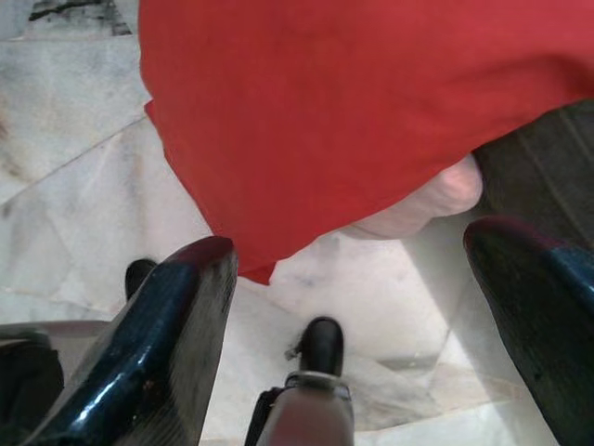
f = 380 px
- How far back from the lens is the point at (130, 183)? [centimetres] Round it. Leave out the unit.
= 67
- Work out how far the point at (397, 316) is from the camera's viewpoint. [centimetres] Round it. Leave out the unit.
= 63
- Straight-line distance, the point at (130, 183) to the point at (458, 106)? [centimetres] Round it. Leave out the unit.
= 61
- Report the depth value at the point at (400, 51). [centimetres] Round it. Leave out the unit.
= 21
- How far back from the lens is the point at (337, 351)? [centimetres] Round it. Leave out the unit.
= 61
